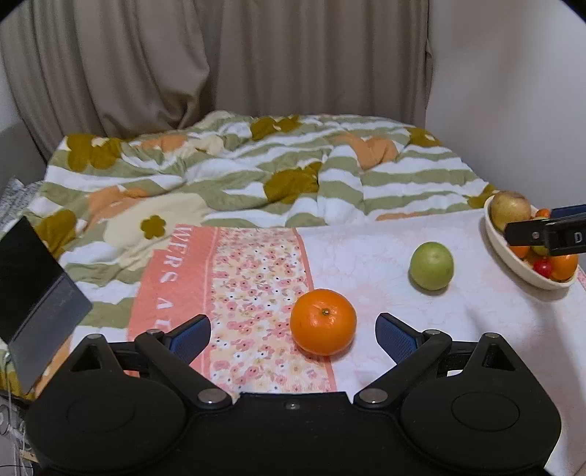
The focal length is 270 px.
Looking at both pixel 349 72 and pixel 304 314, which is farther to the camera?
pixel 349 72

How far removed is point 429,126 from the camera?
1.219 meters

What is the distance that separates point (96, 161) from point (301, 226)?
762 millimetres

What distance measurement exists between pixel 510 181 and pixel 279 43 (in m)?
1.166

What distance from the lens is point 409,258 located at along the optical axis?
31.6 cm

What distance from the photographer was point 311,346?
0.711ft

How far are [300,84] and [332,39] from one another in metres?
0.291

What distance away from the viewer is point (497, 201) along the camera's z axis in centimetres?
32.3

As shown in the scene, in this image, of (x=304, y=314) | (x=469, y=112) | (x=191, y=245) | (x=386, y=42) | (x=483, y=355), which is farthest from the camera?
(x=386, y=42)

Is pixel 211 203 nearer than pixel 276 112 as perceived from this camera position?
Yes

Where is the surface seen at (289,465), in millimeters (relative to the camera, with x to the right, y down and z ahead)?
(-1, 40, 41)

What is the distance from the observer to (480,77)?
74.8cm

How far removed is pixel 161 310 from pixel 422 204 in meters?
0.639

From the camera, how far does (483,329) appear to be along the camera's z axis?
24.0 cm

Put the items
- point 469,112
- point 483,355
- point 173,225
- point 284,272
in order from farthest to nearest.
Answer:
point 469,112, point 173,225, point 284,272, point 483,355

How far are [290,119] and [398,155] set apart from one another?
0.516 meters

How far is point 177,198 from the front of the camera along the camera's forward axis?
0.659 meters

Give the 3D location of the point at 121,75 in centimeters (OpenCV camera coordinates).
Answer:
(-76.2, -79.6, 82.9)

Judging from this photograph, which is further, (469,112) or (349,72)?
(349,72)

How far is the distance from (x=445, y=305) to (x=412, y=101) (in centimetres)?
138.2

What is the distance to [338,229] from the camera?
0.378 m

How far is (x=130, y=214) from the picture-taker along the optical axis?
0.620 metres

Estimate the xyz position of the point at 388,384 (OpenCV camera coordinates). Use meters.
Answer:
(0.026, 0.036, 0.067)
